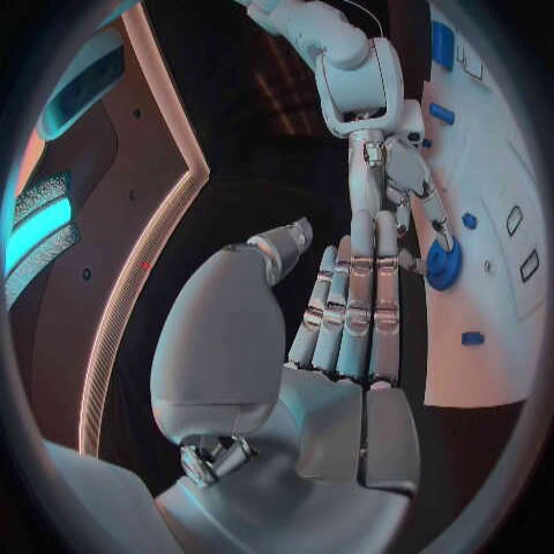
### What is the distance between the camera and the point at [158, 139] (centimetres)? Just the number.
87.3

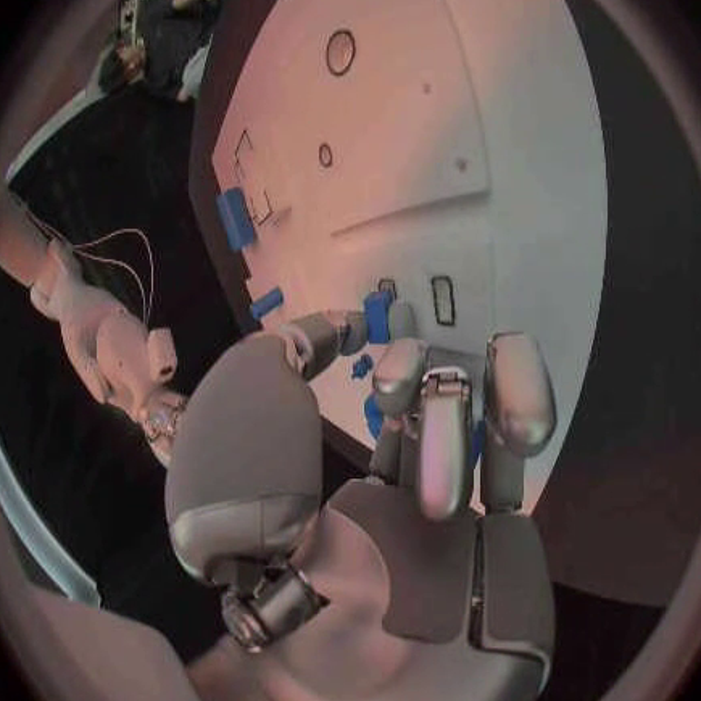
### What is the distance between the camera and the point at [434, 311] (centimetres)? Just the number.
11.5

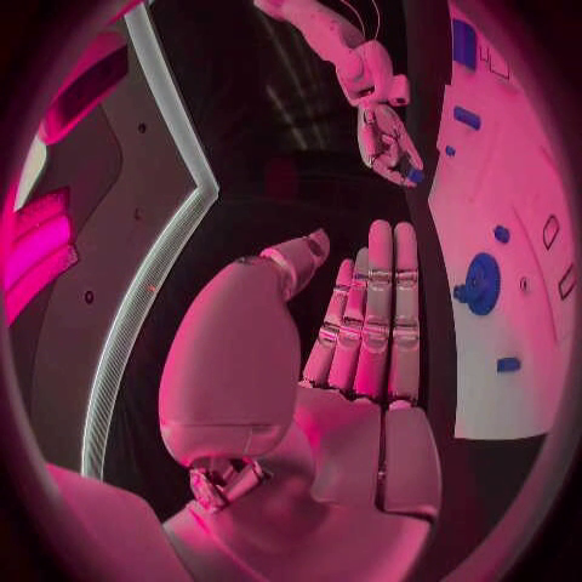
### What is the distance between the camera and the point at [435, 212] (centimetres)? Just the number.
26.0

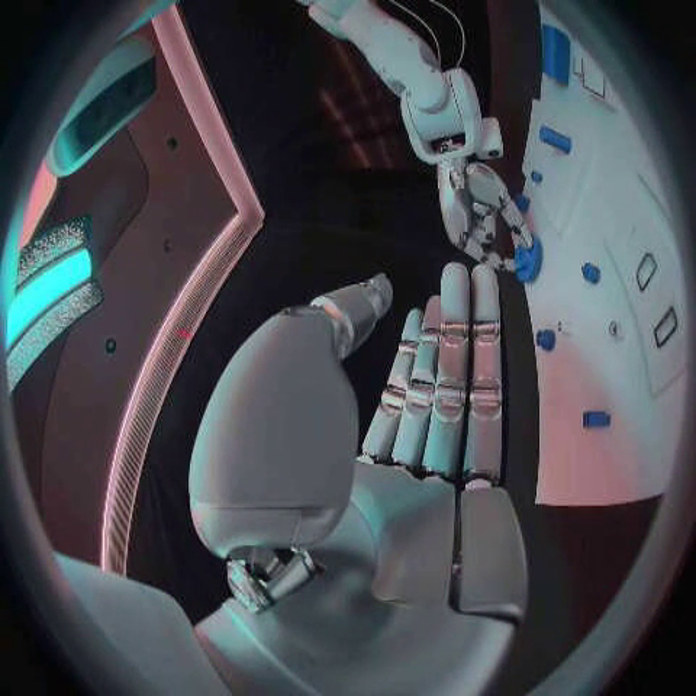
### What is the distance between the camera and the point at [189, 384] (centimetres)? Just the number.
84.0

